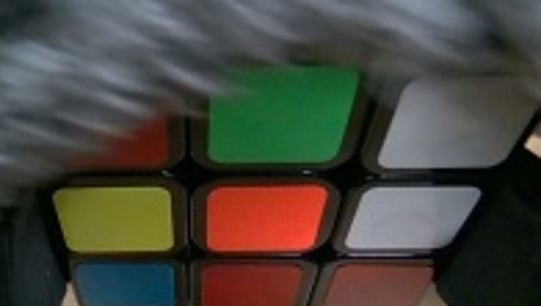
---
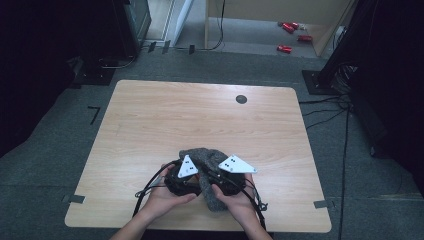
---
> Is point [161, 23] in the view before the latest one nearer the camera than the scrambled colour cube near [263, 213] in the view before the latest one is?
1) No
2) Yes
2
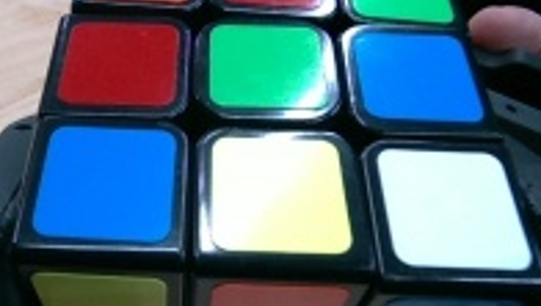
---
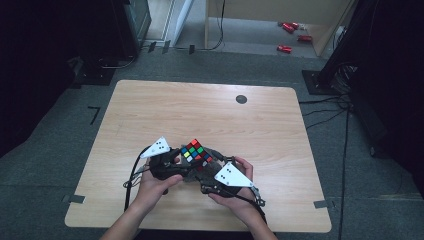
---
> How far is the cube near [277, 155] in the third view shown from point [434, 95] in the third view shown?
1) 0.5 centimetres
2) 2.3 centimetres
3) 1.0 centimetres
2
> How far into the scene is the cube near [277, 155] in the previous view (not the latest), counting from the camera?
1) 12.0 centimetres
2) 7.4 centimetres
2
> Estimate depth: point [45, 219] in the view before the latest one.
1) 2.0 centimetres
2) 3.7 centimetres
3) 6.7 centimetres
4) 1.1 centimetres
3
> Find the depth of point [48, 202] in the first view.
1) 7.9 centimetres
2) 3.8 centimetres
1
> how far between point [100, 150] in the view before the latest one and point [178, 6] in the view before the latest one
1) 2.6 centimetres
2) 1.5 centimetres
1
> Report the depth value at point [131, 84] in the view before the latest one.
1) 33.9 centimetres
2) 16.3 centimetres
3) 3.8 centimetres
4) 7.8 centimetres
4
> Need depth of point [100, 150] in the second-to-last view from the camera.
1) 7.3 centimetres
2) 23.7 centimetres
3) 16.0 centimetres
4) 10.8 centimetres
1
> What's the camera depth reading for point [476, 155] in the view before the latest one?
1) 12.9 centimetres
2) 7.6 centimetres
2
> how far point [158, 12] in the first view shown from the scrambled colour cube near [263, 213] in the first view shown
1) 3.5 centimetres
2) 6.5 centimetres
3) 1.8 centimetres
1
